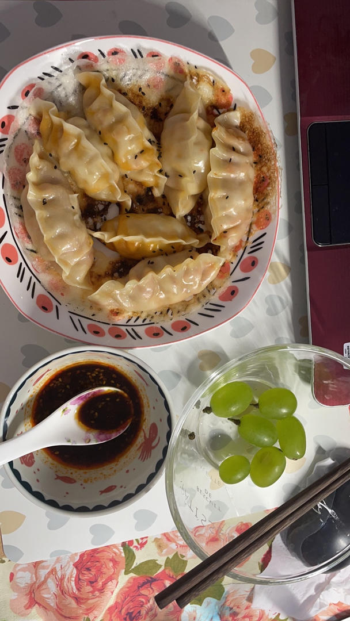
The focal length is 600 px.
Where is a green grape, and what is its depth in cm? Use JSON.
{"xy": [292, 437], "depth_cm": 36.2}
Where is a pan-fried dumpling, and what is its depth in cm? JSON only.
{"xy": [59, 218], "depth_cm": 35.7}
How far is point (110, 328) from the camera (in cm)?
37.0
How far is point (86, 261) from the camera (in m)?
0.369
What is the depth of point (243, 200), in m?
0.370
